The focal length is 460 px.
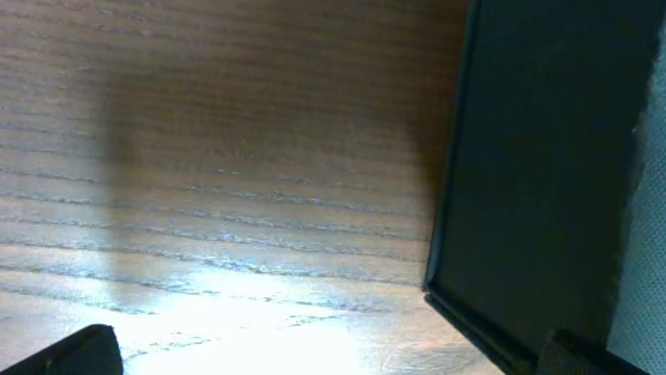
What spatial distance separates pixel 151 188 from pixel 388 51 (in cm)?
8.9

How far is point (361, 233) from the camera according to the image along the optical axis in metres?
0.160

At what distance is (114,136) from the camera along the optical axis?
0.138m

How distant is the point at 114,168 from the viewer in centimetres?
14.0

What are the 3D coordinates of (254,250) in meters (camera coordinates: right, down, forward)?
(-0.026, 0.021, 0.153)

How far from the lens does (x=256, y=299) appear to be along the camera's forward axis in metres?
0.155

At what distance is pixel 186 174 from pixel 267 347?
0.215 ft

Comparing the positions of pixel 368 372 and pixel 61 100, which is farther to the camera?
pixel 368 372

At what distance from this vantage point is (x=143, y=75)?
138 mm

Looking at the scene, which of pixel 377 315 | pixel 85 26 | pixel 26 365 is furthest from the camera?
pixel 377 315

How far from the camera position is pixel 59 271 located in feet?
0.459

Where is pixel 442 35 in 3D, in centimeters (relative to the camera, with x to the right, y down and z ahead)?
(3.7, -5.2, 15.8)

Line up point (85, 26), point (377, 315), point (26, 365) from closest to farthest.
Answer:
point (26, 365) < point (85, 26) < point (377, 315)

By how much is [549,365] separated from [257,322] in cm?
9.5

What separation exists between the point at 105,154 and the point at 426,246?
11.2cm

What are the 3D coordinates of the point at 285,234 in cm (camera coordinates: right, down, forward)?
(-1.6, 1.6, 15.4)

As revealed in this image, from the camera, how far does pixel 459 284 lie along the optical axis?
146 millimetres

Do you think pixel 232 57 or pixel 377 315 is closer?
pixel 232 57

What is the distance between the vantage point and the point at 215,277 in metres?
0.151

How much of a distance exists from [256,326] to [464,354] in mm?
81

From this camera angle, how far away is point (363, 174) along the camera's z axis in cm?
15.8

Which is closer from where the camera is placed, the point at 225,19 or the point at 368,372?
the point at 225,19

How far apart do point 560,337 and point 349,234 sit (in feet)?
0.269
